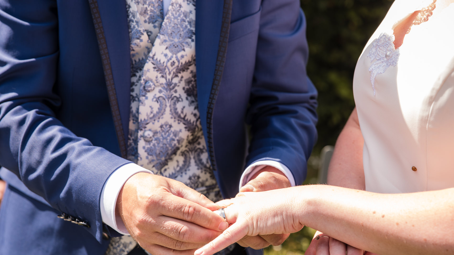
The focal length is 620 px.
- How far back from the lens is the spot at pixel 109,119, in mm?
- 994 millimeters
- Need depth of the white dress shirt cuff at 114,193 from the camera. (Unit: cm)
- 86.2 centimeters
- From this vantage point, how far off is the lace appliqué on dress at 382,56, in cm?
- 90.3 centimeters
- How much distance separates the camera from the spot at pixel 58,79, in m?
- 0.978 meters
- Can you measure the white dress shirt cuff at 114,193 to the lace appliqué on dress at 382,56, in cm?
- 43.6 centimeters
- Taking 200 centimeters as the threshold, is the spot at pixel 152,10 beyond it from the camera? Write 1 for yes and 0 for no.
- 0
